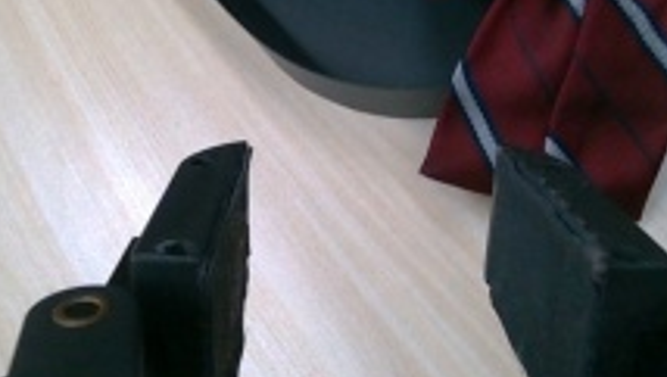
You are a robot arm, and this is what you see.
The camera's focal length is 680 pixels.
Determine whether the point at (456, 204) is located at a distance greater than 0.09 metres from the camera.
Yes
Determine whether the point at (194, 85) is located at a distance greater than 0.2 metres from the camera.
Yes
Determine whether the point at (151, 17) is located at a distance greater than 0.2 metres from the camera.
Yes
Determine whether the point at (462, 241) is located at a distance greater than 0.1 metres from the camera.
Yes
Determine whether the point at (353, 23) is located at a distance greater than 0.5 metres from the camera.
No
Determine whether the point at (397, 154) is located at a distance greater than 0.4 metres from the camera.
No
